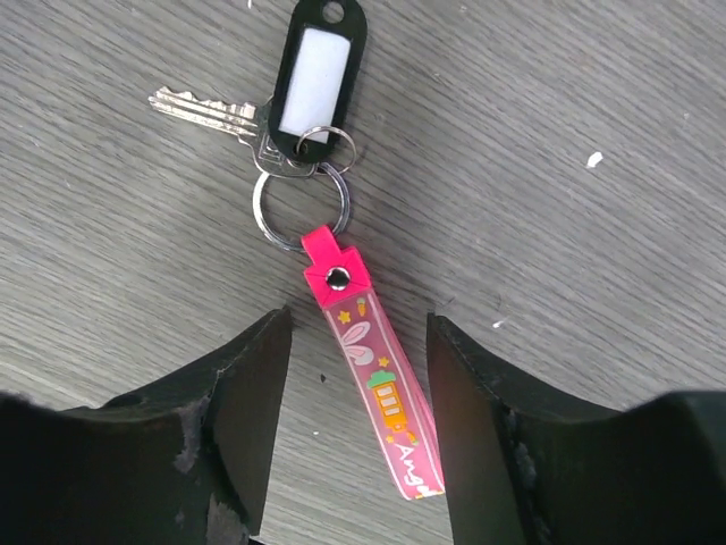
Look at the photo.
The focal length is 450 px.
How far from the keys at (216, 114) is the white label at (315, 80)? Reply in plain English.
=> Taking depth into account, the white label at (315, 80) and the keys at (216, 114) are 3.2 cm apart.
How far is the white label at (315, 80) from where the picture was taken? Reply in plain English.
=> From the viewpoint of this photo, the white label at (315, 80) is 12.7 cm away.
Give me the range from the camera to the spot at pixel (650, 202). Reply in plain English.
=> The estimated depth of the spot at pixel (650, 202) from the camera is 14.4 cm.
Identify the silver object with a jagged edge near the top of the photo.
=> It is a metal key.
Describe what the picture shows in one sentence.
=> A silver key on a ring with a black tag and a pink decorated strap lies on a gray wood-grain surface, with two black gripper fingers on either side of the strap.
